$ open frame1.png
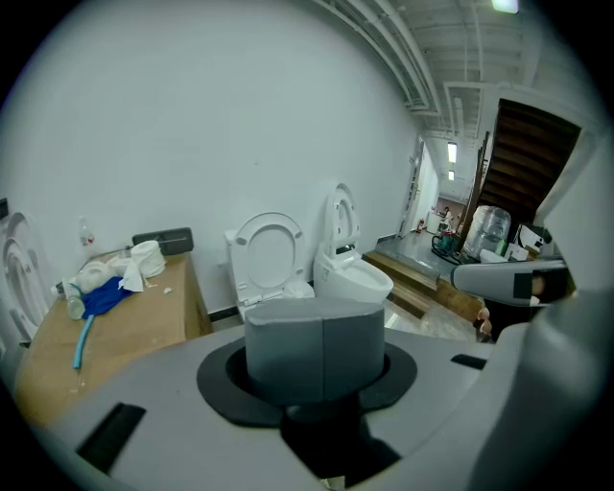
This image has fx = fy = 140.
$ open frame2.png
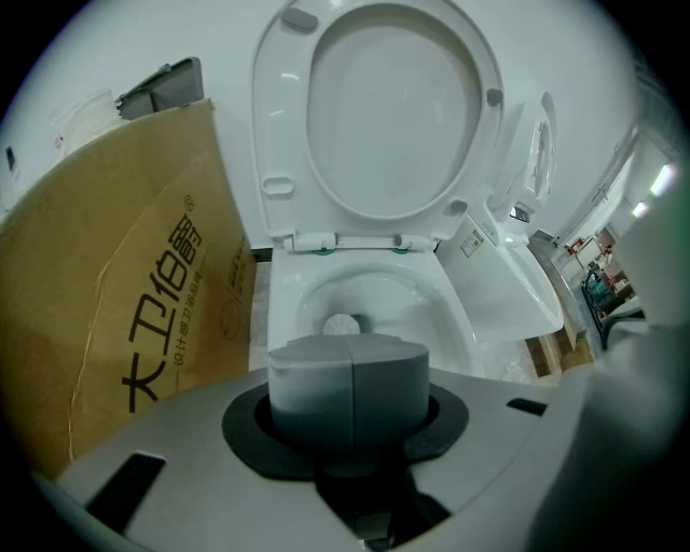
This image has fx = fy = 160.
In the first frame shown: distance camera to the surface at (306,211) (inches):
41.9
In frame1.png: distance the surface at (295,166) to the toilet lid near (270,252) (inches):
23.6
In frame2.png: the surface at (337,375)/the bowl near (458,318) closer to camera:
surface at (337,375)
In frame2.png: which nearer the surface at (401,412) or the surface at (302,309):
surface at (401,412)
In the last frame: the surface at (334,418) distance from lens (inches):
2.6
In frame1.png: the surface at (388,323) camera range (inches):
42.9
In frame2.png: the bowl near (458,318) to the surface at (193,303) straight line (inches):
20.5
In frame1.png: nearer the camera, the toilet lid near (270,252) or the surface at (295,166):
toilet lid near (270,252)
